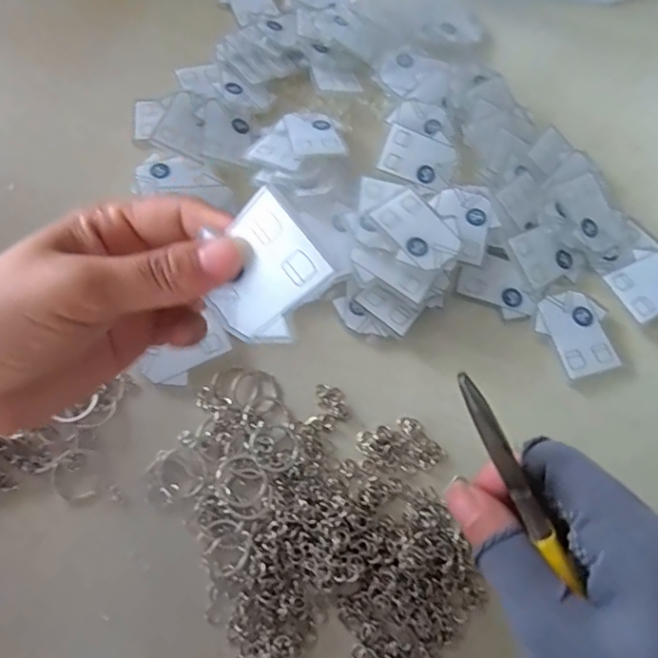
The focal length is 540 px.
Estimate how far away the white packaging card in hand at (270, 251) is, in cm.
19.0
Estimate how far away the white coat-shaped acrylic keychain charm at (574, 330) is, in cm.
31.4
